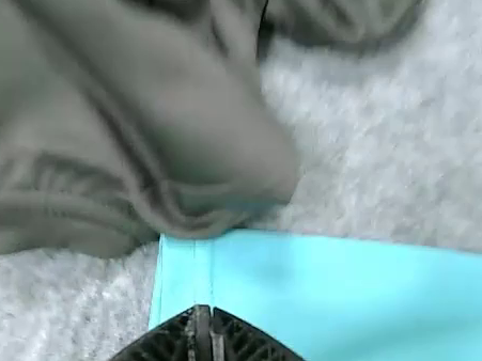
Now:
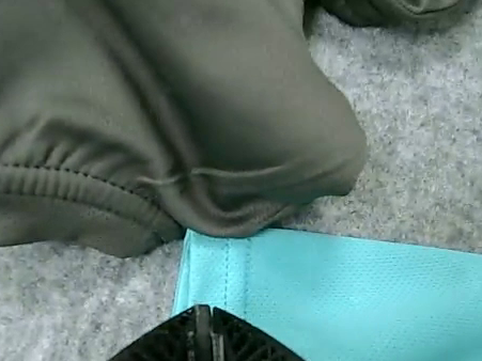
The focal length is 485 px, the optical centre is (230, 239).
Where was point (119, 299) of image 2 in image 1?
[105, 294]
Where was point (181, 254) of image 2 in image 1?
[157, 254]
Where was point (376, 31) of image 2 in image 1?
[326, 51]
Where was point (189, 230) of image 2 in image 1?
[162, 234]
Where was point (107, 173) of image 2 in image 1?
[89, 192]
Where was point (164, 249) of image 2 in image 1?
[142, 249]
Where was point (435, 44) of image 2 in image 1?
[379, 59]
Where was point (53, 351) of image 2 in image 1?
[51, 341]
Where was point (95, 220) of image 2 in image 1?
[81, 227]
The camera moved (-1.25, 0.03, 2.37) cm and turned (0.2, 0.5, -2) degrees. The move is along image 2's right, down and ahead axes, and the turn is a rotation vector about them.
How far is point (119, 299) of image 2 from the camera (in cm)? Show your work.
In image 1: (105, 294)
Lens distortion: small
Corrected for the turn = (105, 294) rotated by (-0.2, -0.5, 2) degrees = (99, 291)
Disparity in x = 99 - 119 = -20 px
Pixels from centre = 99 - 230 = -131 px
Depth = (focal length * move right - pixels from centre * move ahead) / disparity = (485 * (-1.25) - (-131) * 2.37) / (-20) = (-606.25 - (-310.47)) / (-20) = -295.78 / (-20) = 14.8 cm
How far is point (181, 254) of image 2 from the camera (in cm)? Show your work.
In image 1: (157, 254)
Lens distortion: small
Corrected for the turn = (157, 254) rotated by (-0.2, -0.5, 2) degrees = (152, 253)
Disparity in x = 152 - 181 = -29 px
Pixels from centre = 152 - 230 = -78 px
Depth = (focal length * move right - pixels from centre * move ahead) / disparity = (485 * (-1.25) - (-78) * 2.37) / (-29) = (-606.25 - (-184.86)) / (-29) = -421.39 / (-29) = 14.5 cm
